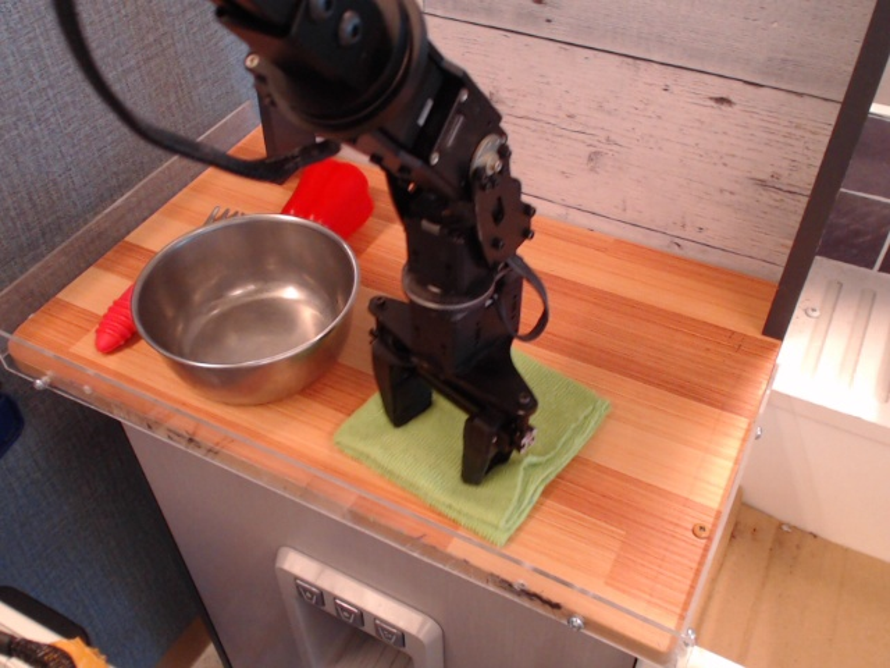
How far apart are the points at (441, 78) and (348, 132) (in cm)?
3.4
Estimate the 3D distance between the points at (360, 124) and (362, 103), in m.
0.007
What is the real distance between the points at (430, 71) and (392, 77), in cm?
3.6
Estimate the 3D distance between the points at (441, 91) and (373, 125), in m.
0.032
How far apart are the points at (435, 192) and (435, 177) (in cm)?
1.4
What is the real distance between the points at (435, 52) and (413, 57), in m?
0.035
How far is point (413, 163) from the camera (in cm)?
26.1
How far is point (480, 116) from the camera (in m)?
0.279
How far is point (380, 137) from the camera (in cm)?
25.3
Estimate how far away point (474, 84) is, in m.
0.269
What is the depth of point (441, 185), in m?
0.281
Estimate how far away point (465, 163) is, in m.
0.284
